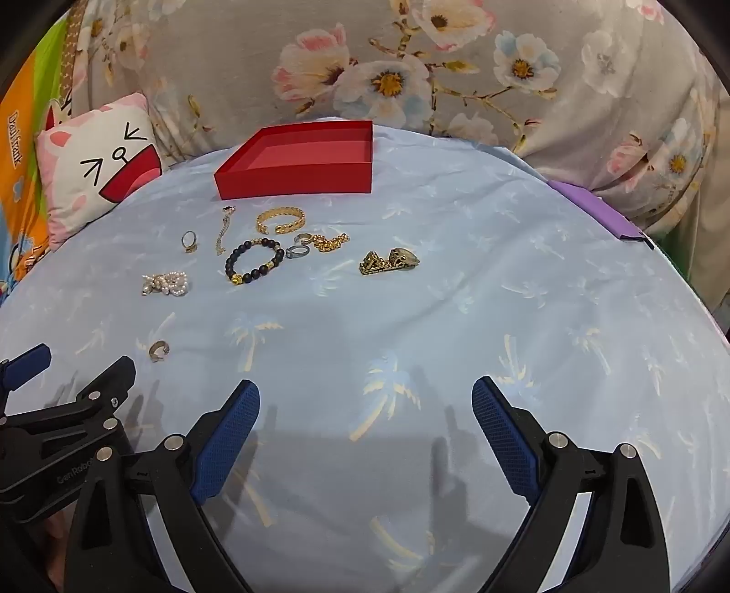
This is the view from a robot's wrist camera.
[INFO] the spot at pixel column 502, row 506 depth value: 4 in
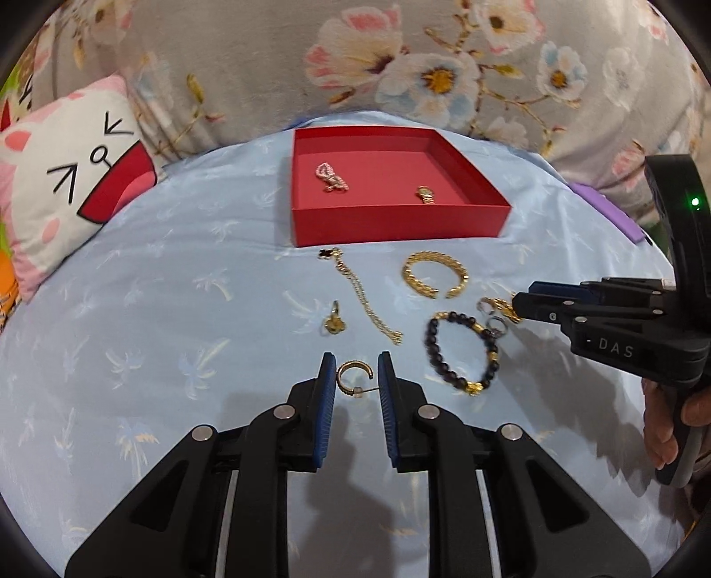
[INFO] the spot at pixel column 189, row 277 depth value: 9 in
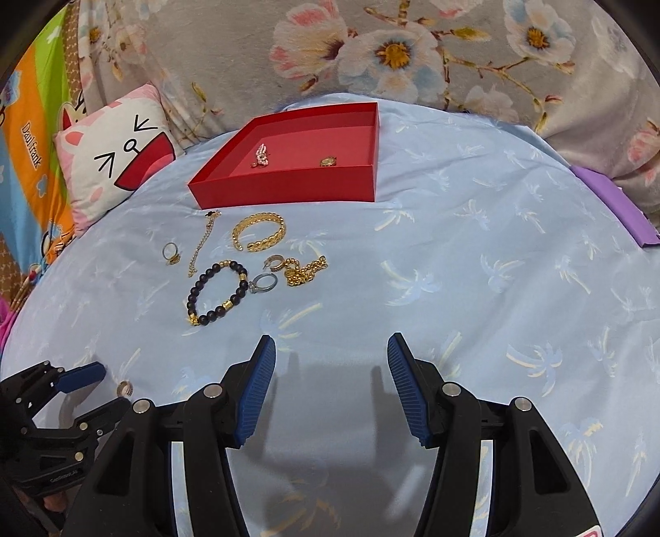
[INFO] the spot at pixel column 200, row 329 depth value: 7 in
